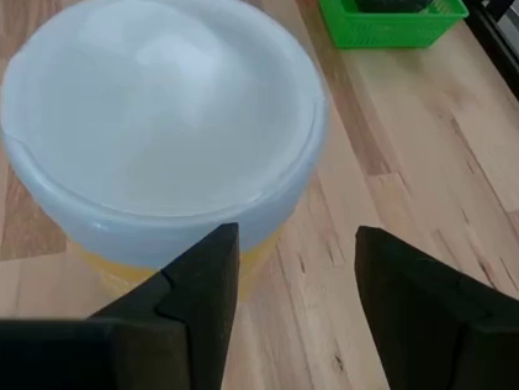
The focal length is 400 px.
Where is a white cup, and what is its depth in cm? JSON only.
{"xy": [160, 119], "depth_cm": 12.6}
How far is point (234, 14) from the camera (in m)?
0.15
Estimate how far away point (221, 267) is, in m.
0.08
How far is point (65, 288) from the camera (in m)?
0.29
